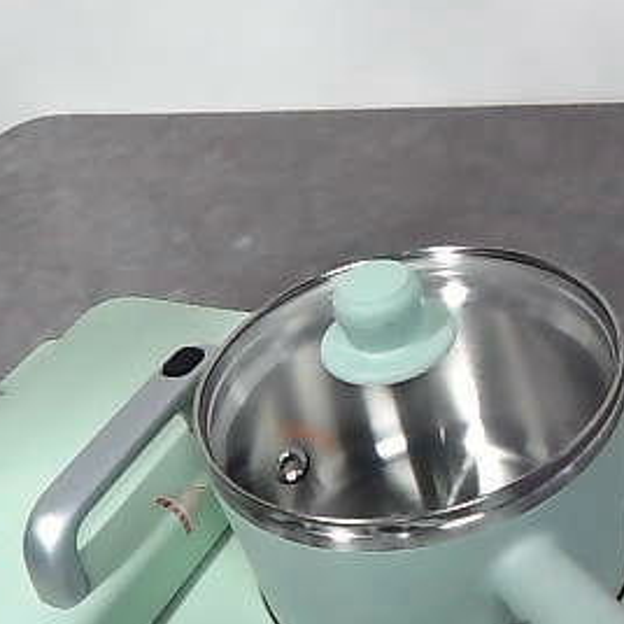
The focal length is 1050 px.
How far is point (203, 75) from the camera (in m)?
0.968
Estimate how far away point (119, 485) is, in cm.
45.7
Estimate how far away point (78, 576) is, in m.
0.431
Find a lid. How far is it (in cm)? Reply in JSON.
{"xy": [420, 394], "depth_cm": 36.6}
